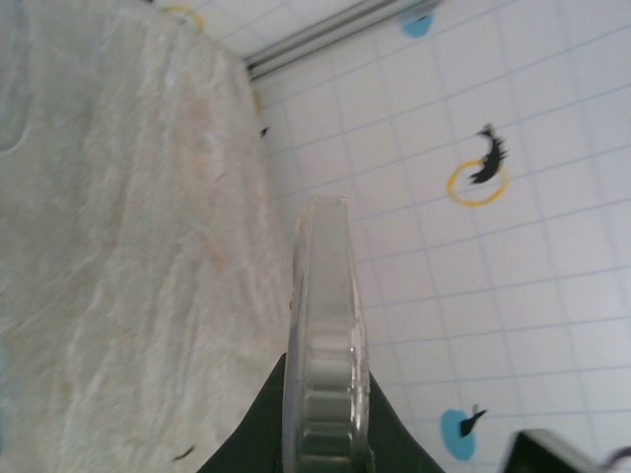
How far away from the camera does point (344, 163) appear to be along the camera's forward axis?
0.64 meters

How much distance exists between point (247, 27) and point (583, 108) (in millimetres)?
482

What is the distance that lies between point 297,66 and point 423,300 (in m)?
0.44

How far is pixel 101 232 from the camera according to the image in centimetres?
32.7

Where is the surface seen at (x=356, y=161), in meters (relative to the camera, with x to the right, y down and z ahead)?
(0.069, -0.126, 0.632)

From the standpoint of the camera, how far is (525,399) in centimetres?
56.6

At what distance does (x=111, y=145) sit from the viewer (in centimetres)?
35.5

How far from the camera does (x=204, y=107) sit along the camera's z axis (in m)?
0.50

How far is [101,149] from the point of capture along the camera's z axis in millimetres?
343

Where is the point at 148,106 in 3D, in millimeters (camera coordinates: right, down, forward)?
(-176, -139, 406)

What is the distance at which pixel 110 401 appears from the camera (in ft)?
0.99

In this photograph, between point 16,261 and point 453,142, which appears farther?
point 453,142

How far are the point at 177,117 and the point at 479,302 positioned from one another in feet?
1.60

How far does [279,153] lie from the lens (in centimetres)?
68.5

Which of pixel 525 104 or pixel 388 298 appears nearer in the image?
pixel 525 104

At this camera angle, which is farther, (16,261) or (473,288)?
(473,288)

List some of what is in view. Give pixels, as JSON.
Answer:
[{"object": "clear phone case", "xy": [325, 325]}]

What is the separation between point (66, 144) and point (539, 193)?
0.56 meters
